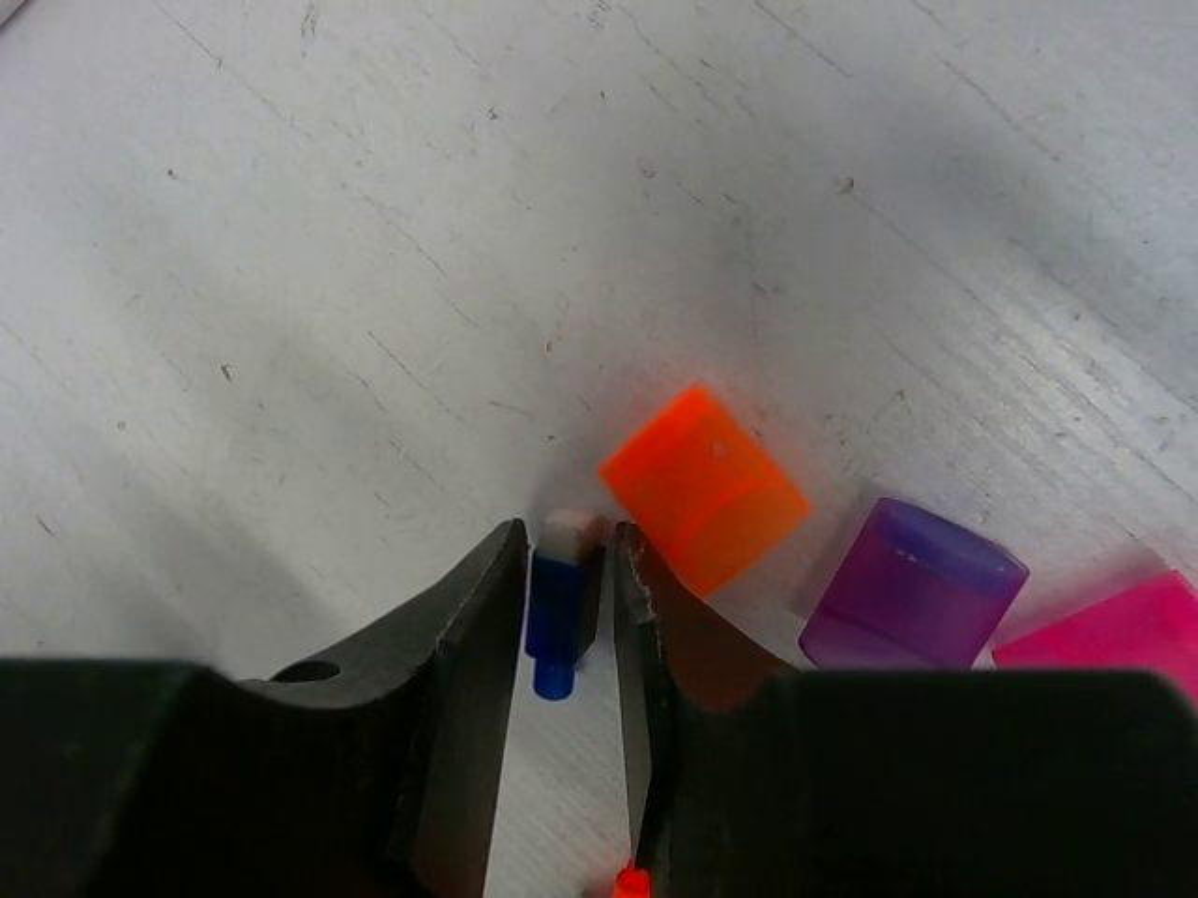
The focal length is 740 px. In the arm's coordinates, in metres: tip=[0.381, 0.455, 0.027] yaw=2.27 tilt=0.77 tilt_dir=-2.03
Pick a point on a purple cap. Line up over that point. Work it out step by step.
Purple cap: pixel (912, 584)
Spot straight below the gripper: (568, 541)
Offset right in the image: about 0.064 m
Offset up in the image: about 0.002 m
Image right, in the arm's axes = (cos(yaw), sin(yaw)) = (cos(2.27), sin(2.27)) = (-0.644, 0.765)
Image up, in the arm's axes = (-sin(yaw), cos(yaw)) = (-0.765, -0.644)
Move = offset right * image right + offset up * image up = 0.064 * (-0.644, 0.765) + 0.002 * (-0.765, -0.644) = (-0.043, 0.048) m
New position = tip + move = (0.381, 0.455) + (-0.043, 0.048) = (0.338, 0.503) m
Length of the move = sqrt((-0.043)^2 + 0.048^2) = 0.064 m
Lined up already (within 0.02 m)? 0.064 >= 0.02, so no
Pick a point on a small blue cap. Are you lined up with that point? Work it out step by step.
Small blue cap: pixel (556, 603)
Spot straight below the gripper: (568, 541)
Offset right in the image: about 0.000 m
Offset up in the image: about -0.011 m
Image right, in the arm's axes = (cos(yaw), sin(yaw)) = (cos(2.27), sin(2.27)) = (-0.644, 0.765)
Image up, in the arm's axes = (-sin(yaw), cos(yaw)) = (-0.765, -0.644)
Move = offset right * image right + offset up * image up = 0.000 * (-0.644, 0.765) + (-0.011) * (-0.765, -0.644) = (0.008, 0.007) m
New position = tip + move = (0.381, 0.455) + (0.008, 0.007) = (0.389, 0.462) m
Length of the move = sqrt(0.008^2 + 0.007^2) = 0.011 m
Lined up (within 0.02 m)? 0.011 < 0.02, so yes
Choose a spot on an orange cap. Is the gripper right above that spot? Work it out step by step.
Orange cap: pixel (702, 487)
Spot straight below the gripper: (568, 541)
Offset right in the image: about 0.028 m
Offset up in the image: about 0.014 m
Image right, in the arm's axes = (cos(yaw), sin(yaw)) = (cos(2.27), sin(2.27)) = (-0.644, 0.765)
Image up, in the arm's axes = (-sin(yaw), cos(yaw)) = (-0.765, -0.644)
Move = offset right * image right + offset up * image up = 0.028 * (-0.644, 0.765) + 0.014 * (-0.765, -0.644) = (-0.029, 0.012) m
New position = tip + move = (0.381, 0.455) + (-0.029, 0.012) = (0.352, 0.467) m
Length of the move = sqrt((-0.029)^2 + 0.012^2) = 0.031 m
Lined up (within 0.02 m)? 0.031 >= 0.02, so no
